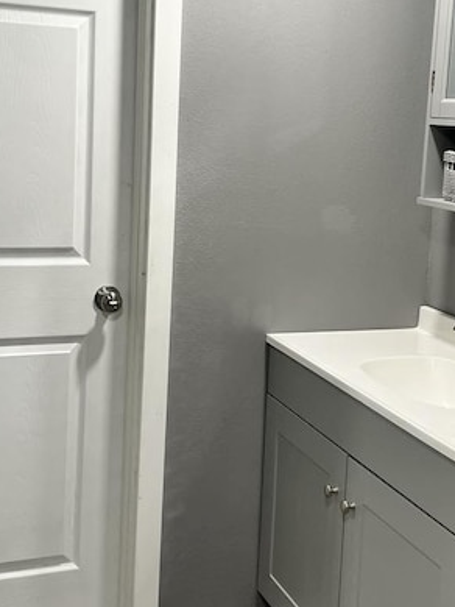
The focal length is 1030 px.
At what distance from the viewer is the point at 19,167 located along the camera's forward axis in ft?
8.23

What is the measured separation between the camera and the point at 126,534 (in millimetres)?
2746

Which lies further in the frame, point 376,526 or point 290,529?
point 290,529

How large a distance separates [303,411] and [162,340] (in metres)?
0.39

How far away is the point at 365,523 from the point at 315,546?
0.91ft

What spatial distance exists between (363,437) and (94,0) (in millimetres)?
1230

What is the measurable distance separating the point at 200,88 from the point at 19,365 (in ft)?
2.72

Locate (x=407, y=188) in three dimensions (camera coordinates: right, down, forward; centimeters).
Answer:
(50, -32, 281)

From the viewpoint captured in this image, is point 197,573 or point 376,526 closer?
point 376,526

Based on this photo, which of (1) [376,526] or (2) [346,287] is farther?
(2) [346,287]

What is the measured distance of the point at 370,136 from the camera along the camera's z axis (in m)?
2.73

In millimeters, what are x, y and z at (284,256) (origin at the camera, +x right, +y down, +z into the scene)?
(151, -125, 2709)

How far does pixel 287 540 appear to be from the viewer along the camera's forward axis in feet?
8.80

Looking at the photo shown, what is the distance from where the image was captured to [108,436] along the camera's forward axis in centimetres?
273

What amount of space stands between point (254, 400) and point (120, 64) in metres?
0.94

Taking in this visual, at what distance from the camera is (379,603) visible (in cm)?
221

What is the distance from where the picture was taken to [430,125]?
2.47m

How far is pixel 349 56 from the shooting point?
105 inches

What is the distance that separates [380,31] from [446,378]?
0.93 meters

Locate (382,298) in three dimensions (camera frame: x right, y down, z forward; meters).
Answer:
(0.43, -0.01, 2.84)

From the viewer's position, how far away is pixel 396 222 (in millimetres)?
2813
